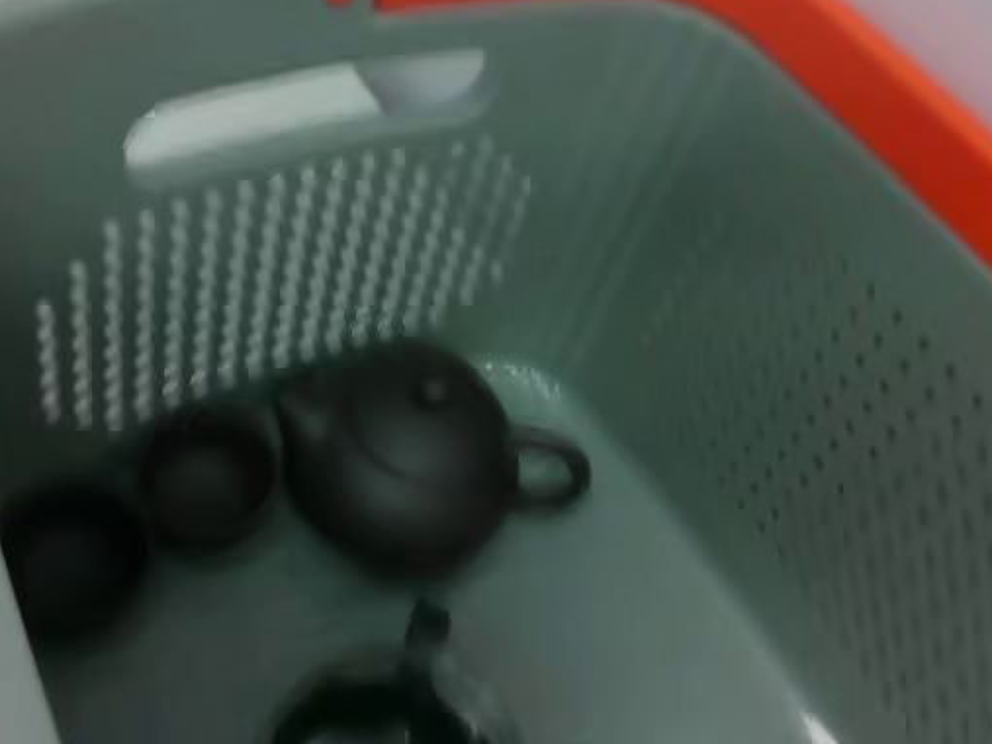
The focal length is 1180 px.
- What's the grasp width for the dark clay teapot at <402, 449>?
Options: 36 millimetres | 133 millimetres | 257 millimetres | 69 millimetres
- 69 millimetres
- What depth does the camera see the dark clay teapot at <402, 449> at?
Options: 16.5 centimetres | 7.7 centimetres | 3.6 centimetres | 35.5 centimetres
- 35.5 centimetres
